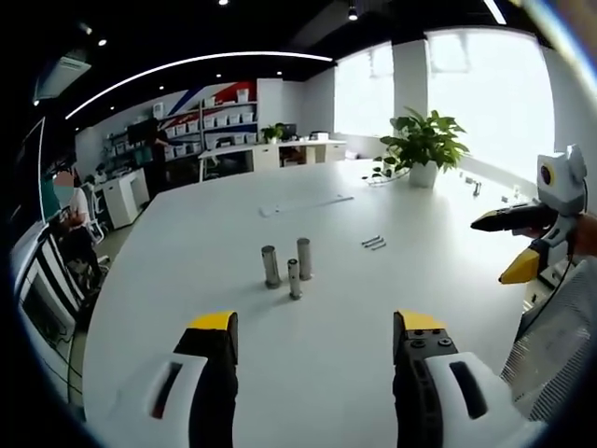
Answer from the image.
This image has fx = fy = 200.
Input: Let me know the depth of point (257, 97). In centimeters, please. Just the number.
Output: 455
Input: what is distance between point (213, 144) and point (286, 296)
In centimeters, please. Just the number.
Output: 548
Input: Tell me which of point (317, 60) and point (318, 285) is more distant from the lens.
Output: point (317, 60)
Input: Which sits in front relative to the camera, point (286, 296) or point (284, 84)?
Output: point (286, 296)
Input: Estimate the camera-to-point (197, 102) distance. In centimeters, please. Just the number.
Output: 398
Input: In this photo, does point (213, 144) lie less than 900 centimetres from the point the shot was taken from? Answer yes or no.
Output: Yes.
